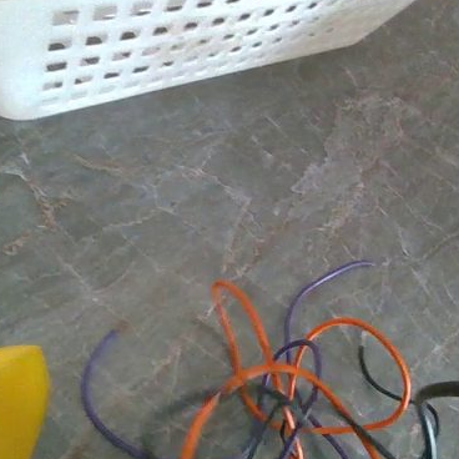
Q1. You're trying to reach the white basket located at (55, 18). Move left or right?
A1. Left

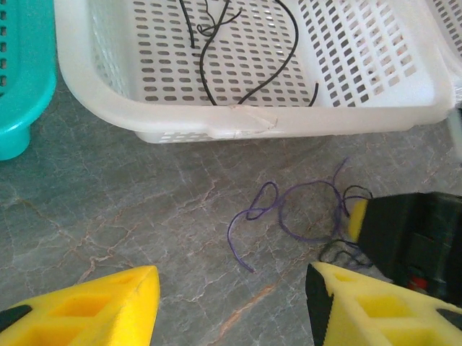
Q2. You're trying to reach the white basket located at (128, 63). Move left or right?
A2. Left

